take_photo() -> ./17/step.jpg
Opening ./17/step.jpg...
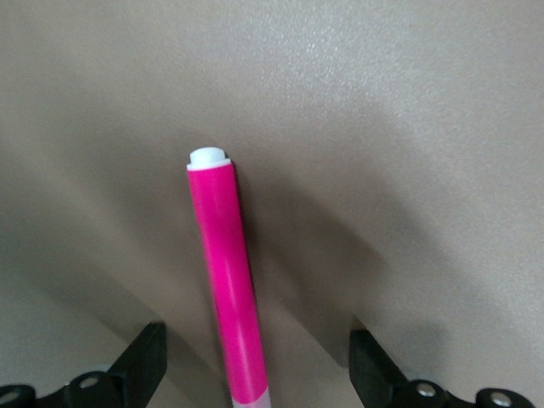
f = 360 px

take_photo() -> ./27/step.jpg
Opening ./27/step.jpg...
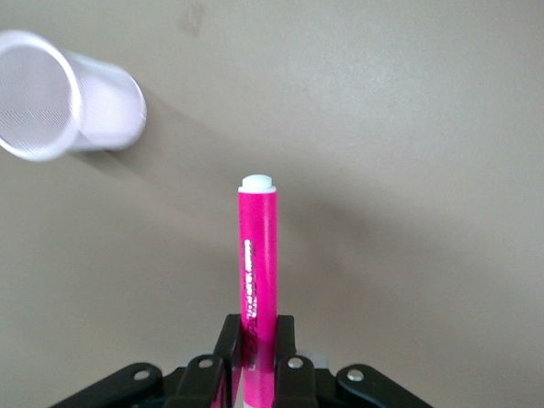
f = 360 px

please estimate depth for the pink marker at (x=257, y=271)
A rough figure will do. 14 cm
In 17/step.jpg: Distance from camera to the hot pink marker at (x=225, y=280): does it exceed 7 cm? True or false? true
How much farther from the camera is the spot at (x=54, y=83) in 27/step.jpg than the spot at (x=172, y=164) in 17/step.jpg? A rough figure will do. 21 cm
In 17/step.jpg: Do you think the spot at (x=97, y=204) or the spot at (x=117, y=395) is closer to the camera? the spot at (x=117, y=395)
